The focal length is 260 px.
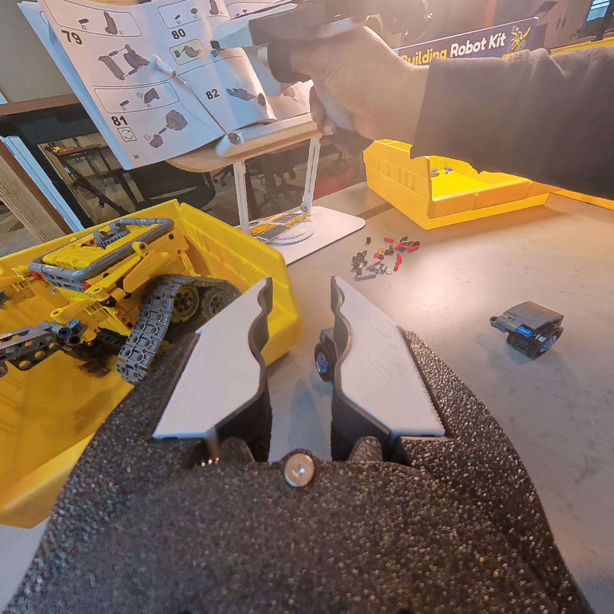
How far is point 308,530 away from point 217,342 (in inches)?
2.41

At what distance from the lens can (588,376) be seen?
0.19 m

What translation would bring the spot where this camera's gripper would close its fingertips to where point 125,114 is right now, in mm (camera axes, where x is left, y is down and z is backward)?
(165, -161, -82)

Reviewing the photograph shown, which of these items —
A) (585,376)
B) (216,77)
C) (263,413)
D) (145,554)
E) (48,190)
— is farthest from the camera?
(48,190)

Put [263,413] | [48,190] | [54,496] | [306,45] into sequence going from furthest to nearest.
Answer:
[48,190], [306,45], [54,496], [263,413]

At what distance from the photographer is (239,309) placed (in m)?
0.11

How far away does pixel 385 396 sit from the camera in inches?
2.83

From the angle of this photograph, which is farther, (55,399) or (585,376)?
(55,399)

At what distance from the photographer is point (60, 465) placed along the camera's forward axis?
147mm

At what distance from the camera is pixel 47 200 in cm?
180.9

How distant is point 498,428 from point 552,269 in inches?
12.51

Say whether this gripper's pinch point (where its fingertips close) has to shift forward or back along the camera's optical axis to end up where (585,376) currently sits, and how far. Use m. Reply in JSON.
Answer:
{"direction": "forward", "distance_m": 0.035}

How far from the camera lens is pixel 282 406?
8.28 inches

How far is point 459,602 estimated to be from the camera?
0.123 feet

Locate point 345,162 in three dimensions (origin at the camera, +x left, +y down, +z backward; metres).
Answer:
(-0.293, -1.098, -1.959)

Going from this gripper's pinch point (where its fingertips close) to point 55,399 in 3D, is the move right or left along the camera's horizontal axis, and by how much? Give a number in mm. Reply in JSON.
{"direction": "left", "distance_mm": 218}

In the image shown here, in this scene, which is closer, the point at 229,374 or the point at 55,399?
the point at 229,374

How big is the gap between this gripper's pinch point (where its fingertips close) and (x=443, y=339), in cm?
15.5

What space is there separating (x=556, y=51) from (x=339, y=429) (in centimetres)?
110.3

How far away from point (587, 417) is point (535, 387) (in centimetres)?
2.9

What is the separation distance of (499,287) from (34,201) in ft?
8.43

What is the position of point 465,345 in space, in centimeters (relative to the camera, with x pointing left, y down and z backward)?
(-13.9, 3.4, -22.6)

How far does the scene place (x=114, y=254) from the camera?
7.82 inches

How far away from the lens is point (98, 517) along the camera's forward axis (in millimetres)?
49

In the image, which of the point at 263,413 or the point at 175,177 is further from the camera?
the point at 175,177

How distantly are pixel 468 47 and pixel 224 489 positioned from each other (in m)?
0.75

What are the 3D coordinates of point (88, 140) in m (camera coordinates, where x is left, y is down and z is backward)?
(2.738, -2.086, -3.223)
